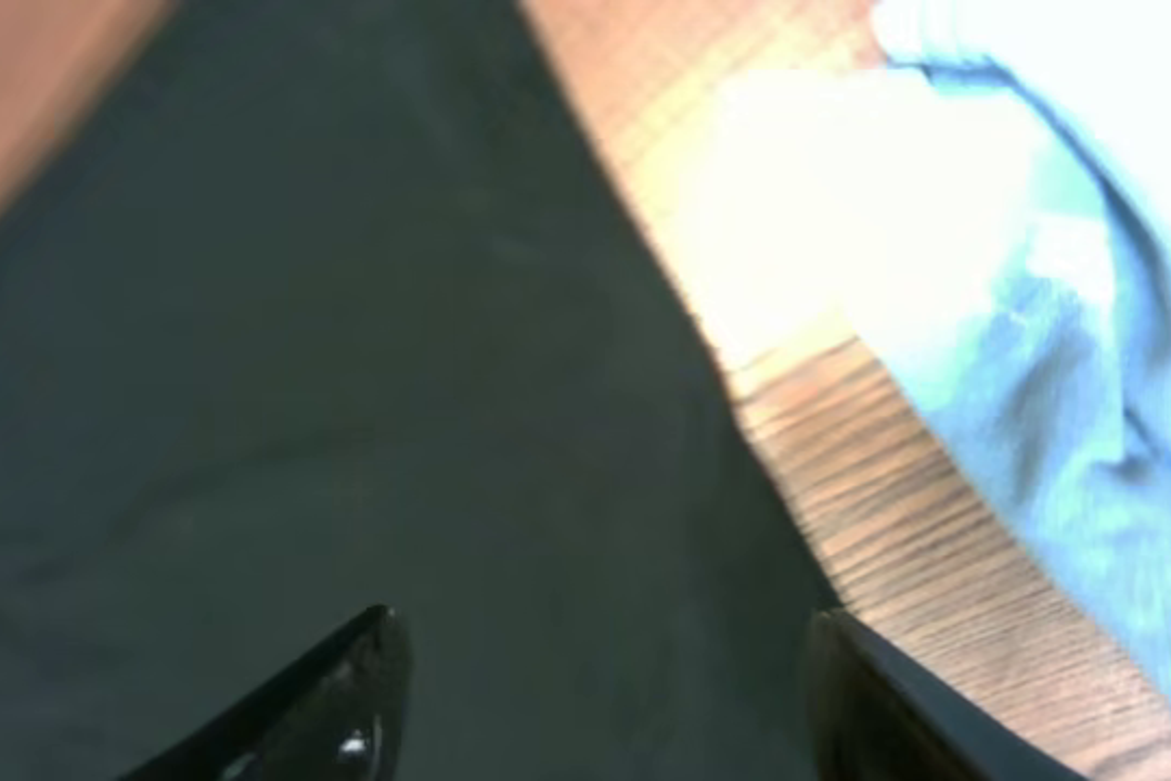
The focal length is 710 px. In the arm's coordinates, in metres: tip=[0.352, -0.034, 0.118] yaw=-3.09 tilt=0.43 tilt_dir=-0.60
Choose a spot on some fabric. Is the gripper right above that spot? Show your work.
Fabric: pixel (1065, 170)
Where the gripper would land: (748, 435)
Offset right in the picture ≈ 0.069 m
Offset up in the picture ≈ 0.071 m
Picture right, in the arm's axes = (cos(yaw), sin(yaw)) = (cos(-3.09), sin(-3.09)) = (-0.999, -0.052)
Picture up, in the arm's axes = (-sin(yaw), cos(yaw)) = (0.052, -0.999)
Move = offset right × picture right + offset up × picture up = 0.069 × (-0.999, -0.052) + 0.071 × (0.052, -0.999) = (-0.065, -0.075) m
Goal = tip + move = (0.352, -0.034) + (-0.065, -0.075) = (0.287, -0.109) m
Distance to move = √((-0.065)² + (-0.075)²) = 0.099 m
Lined up (within 0.02 m)? 0.099 ≥ 0.02, so no
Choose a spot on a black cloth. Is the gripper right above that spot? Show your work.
Black cloth: pixel (317, 382)
Where the gripper would land: (748, 435)
Offset right in the picture ≈ -0.166 m
Offset up in the picture ≈ 0.006 m
Picture right, in the arm's axes = (cos(yaw), sin(yaw)) = (cos(-3.09), sin(-3.09)) = (-0.999, -0.052)
Picture up, in the arm's axes = (-sin(yaw), cos(yaw)) = (0.052, -0.999)
Move = offset right × picture right + offset up × picture up = -0.166 × (-0.999, -0.052) + 0.006 × (0.052, -0.999) = (0.166, 0.003) m
Goal = tip + move = (0.352, -0.034) + (0.166, 0.003) = (0.518, -0.031) m
Distance to move = √(0.166² + 0.003²) = 0.166 m
Lined up (within 0.02 m)? 0.166 ≥ 0.02, so no
